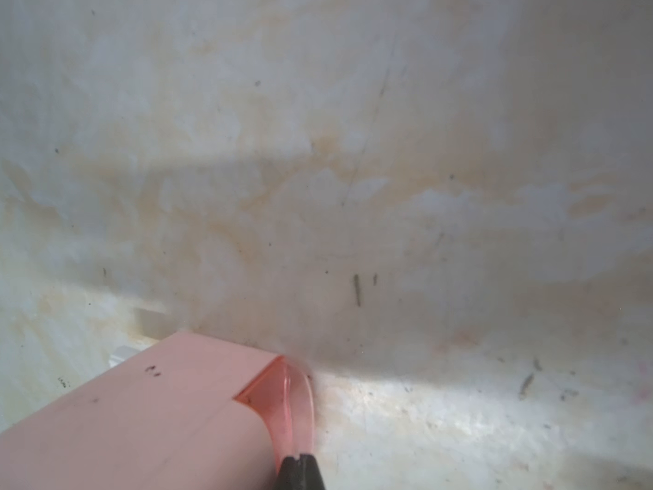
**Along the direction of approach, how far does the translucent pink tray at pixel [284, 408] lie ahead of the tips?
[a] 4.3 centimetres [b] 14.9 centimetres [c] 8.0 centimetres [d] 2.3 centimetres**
d

